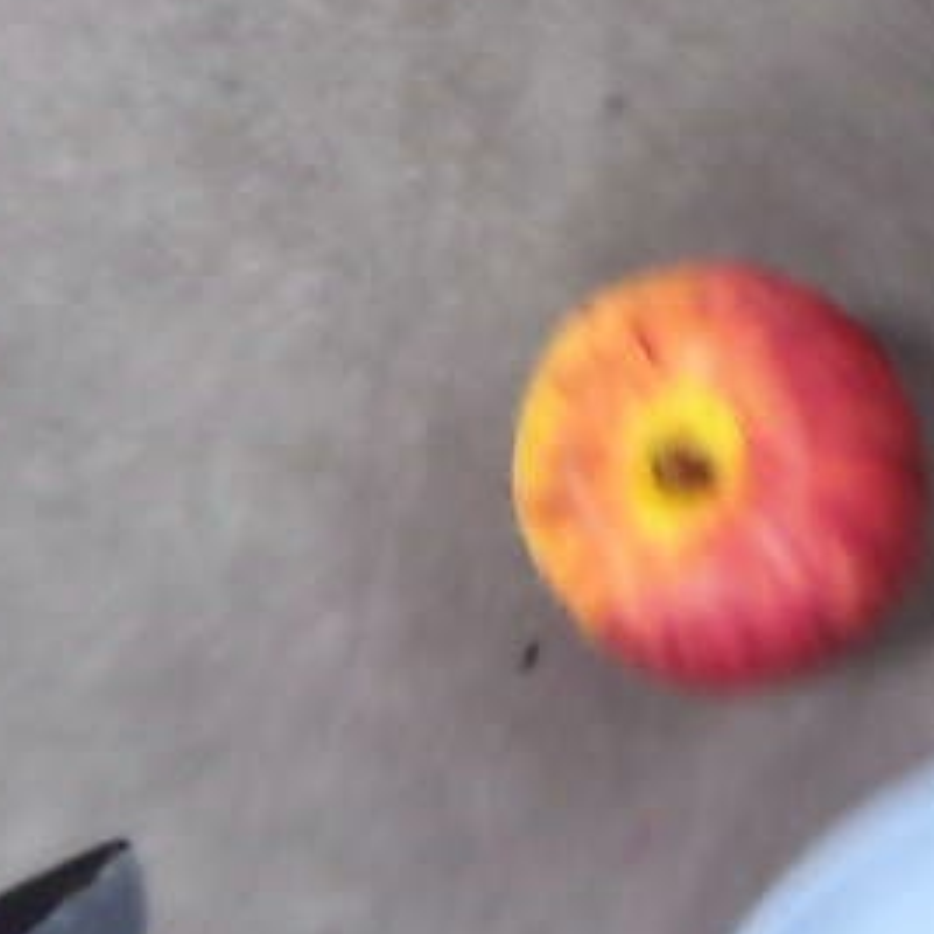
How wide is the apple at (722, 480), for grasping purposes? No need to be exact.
7cm
